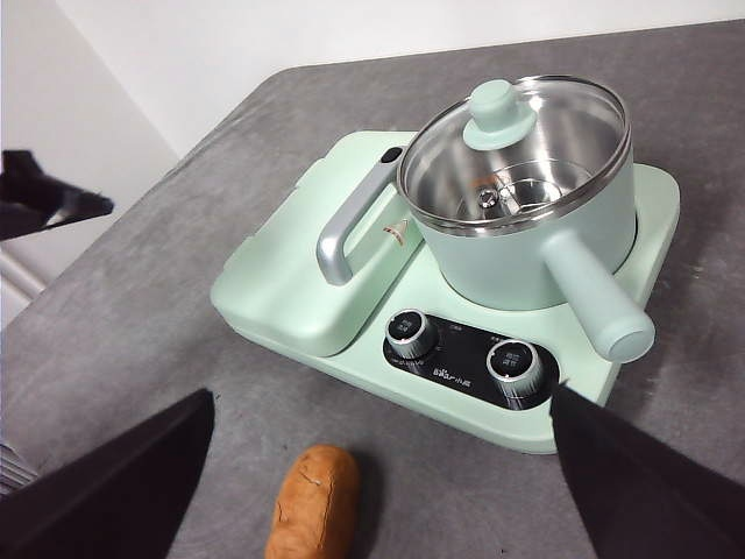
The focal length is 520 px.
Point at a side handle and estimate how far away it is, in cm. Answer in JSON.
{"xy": [330, 247], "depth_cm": 41.0}
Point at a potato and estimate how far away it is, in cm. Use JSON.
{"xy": [314, 518], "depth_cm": 34.5}
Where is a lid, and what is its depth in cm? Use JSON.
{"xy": [518, 154], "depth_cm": 35.2}
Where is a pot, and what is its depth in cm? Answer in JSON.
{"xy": [516, 181], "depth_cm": 36.3}
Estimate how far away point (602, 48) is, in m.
0.662
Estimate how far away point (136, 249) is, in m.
0.791
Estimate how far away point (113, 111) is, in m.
1.452
